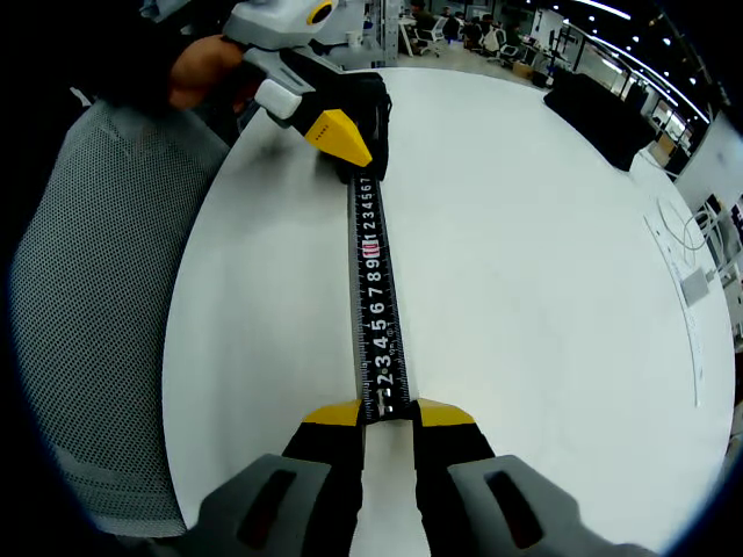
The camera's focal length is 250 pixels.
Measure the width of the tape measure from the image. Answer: approx. 24 mm
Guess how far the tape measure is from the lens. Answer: approx. 127 mm
